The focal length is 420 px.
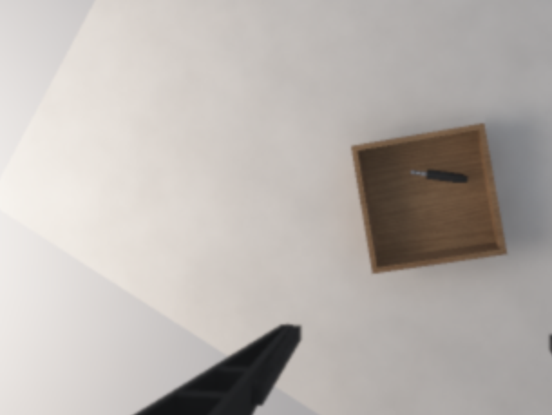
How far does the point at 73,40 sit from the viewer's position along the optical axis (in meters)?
0.43

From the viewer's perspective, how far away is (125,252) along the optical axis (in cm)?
44.7

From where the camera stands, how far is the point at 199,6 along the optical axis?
38.6 centimetres

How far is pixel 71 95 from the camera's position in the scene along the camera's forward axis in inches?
17.43

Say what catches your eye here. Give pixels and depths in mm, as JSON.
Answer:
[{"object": "tray", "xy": [426, 205], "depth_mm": 340}]

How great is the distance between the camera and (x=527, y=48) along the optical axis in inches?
11.49
